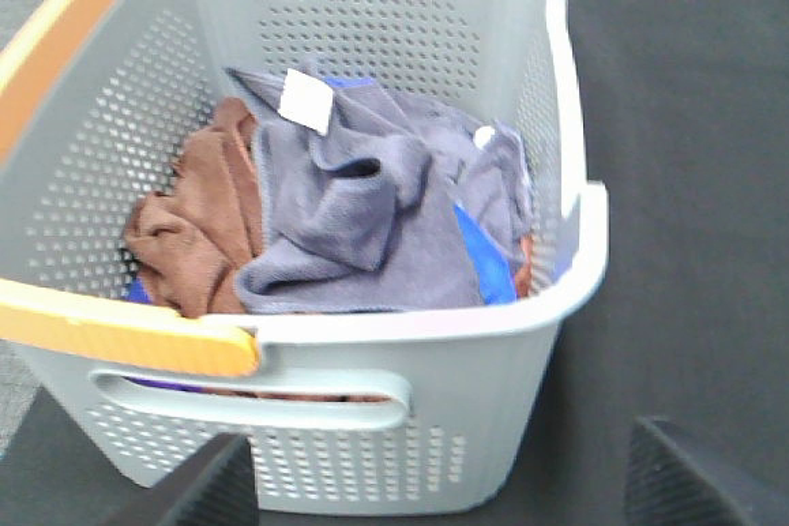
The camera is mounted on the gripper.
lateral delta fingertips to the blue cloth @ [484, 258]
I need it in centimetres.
3.7 centimetres right.

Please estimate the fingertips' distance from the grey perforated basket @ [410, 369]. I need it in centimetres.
12.5 centimetres.

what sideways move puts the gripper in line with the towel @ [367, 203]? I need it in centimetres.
3.2 centimetres left.

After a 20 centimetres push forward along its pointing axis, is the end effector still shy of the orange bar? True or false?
False.

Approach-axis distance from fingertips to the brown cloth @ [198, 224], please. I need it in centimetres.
30.9 centimetres.

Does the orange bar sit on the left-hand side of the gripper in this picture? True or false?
True.

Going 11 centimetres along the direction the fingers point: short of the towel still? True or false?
True.

